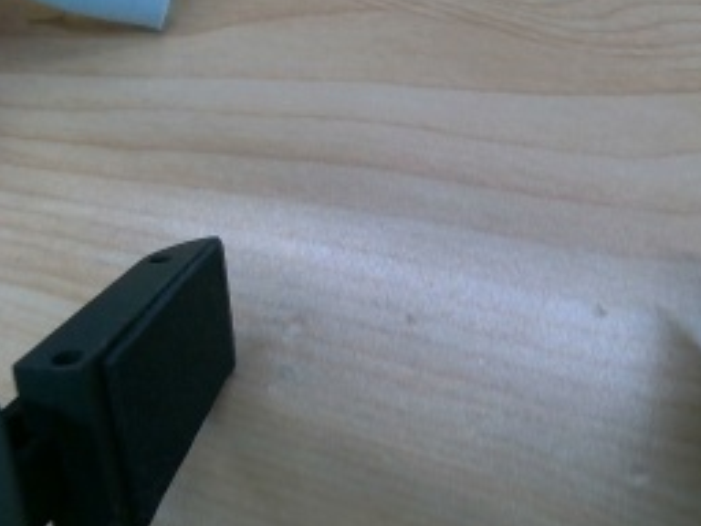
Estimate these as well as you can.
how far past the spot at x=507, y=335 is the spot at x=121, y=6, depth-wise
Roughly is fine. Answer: Around 3 centimeters deeper.
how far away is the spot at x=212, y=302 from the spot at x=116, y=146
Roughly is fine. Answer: About 6 centimeters apart.
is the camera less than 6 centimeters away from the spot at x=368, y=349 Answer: no
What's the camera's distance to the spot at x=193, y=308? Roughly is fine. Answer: It's 8 centimeters away.
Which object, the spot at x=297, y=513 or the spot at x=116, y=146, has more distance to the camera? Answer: The spot at x=116, y=146 is deeper.
